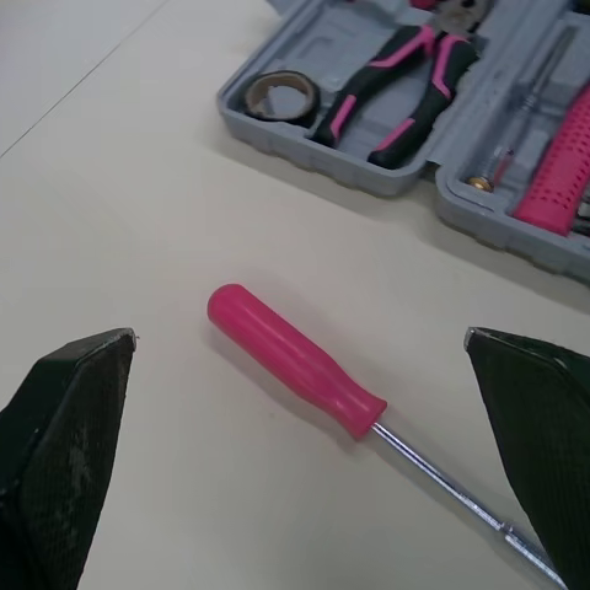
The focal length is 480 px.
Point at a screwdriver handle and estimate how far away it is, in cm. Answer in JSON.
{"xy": [287, 353], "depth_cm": 19.5}
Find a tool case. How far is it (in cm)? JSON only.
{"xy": [325, 39], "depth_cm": 29.2}
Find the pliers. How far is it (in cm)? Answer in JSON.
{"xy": [443, 39], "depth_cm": 25.9}
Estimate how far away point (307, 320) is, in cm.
21.9
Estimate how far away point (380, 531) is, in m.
0.178
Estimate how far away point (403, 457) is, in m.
0.188
